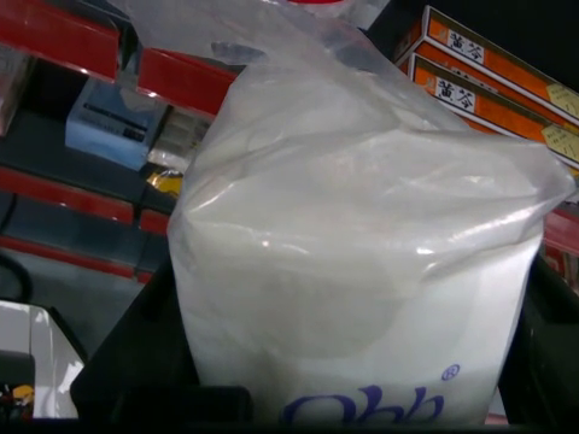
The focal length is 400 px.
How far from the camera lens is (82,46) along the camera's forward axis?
0.916ft

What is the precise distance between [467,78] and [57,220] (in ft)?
3.123

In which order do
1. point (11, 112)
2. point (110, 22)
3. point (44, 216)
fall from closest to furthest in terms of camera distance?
point (110, 22), point (11, 112), point (44, 216)

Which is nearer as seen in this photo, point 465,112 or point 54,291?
point 465,112

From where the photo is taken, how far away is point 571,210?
368mm

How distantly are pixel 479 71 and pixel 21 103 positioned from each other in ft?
2.156

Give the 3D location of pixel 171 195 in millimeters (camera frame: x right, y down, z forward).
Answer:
(-196, -35, 674)

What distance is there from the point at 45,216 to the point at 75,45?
79.9cm

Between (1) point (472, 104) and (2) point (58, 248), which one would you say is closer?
(1) point (472, 104)

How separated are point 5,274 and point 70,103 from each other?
53.8 centimetres

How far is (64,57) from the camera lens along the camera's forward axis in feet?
0.938

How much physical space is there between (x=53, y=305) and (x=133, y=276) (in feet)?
0.628

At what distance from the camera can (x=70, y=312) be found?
0.985 m

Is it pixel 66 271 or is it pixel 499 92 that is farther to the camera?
pixel 66 271

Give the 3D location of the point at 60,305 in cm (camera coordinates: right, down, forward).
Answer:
(-55.0, 21.5, 98.4)

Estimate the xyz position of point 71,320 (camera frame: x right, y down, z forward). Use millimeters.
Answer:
(-524, 250, 982)

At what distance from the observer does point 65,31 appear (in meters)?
0.272

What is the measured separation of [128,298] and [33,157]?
1.645 feet

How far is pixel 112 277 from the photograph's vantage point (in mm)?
1025

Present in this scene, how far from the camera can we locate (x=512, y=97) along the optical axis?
0.315m

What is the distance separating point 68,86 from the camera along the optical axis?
660mm

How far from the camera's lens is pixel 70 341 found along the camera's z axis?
859 millimetres

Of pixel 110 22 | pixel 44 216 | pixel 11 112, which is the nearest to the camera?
pixel 110 22
